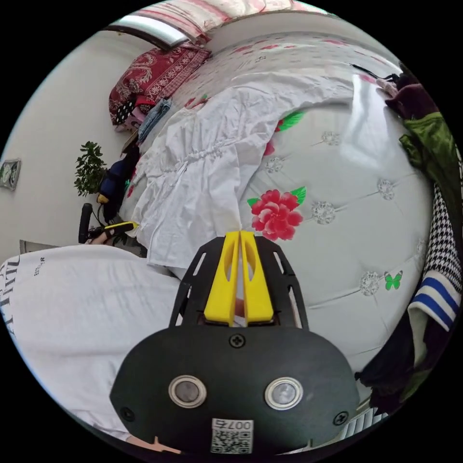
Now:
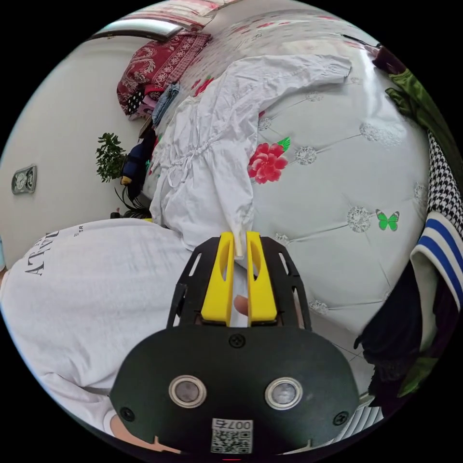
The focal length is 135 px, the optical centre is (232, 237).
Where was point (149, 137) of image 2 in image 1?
[132, 153]
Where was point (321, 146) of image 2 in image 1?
[340, 203]
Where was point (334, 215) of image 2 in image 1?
[348, 281]
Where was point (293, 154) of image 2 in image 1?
[309, 209]
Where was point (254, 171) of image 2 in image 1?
[261, 224]
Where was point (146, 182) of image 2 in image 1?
[124, 205]
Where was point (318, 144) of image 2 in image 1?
[337, 201]
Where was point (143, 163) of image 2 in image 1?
[123, 182]
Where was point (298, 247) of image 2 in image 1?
[311, 313]
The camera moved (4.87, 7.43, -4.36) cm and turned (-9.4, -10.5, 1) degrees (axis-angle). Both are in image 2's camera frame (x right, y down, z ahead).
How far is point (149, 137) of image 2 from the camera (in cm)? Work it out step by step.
In image 1: (132, 153)
Lens distortion: too large to triangulate
Estimated depth ≈ 76.9 cm
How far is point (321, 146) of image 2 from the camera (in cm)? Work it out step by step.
In image 1: (340, 203)
Lens distortion: too large to triangulate
Estimated depth ≈ 17.4 cm
